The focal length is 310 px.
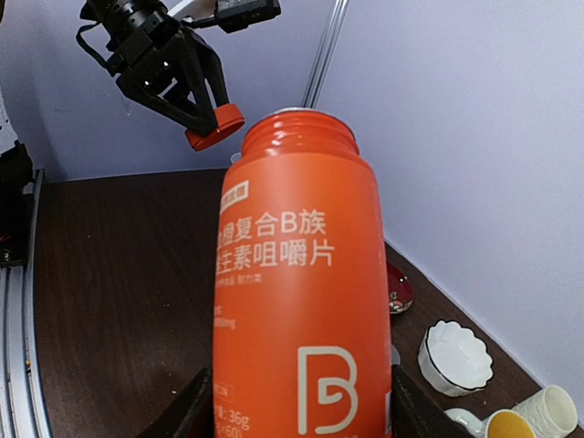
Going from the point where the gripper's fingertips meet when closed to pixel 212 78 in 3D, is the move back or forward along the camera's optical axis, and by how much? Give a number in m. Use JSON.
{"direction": "forward", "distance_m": 0.173}

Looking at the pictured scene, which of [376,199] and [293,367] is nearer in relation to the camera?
[293,367]

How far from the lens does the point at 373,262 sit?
3.06 inches

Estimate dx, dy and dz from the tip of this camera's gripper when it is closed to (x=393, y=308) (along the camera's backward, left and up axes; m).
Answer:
(-0.414, -0.168, -0.106)

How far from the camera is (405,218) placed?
2.298ft

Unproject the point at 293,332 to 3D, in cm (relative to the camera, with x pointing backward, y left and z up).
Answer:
(-6.5, 0.1, -2.5)

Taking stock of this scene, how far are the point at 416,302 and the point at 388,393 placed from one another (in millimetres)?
539

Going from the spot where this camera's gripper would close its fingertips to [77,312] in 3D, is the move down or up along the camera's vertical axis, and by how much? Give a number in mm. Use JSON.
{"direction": "down", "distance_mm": 74}

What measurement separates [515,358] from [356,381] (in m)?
0.675

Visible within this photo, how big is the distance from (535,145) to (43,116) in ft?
3.267

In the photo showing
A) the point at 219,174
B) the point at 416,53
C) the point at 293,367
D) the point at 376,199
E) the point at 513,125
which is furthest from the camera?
the point at 219,174

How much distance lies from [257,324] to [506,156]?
2.026ft

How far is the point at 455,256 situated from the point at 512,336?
0.220m

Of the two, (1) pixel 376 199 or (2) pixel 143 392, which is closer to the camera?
(1) pixel 376 199

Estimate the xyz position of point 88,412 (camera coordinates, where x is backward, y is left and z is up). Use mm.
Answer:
(-235, 224, -212)

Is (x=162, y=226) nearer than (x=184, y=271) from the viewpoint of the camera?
No

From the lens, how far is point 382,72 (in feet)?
2.278

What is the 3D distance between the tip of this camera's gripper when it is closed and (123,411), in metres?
0.295

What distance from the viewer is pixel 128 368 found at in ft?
0.984

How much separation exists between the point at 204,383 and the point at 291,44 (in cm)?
84.9

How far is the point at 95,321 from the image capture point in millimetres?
332

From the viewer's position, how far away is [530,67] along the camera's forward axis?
425 millimetres

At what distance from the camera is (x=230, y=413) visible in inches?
2.52

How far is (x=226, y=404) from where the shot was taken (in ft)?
0.215

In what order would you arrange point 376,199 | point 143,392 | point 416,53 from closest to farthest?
1. point 376,199
2. point 143,392
3. point 416,53

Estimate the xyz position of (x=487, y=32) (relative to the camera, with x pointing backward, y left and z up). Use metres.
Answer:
(-0.473, -0.394, 0.379)

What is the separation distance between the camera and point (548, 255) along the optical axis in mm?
447
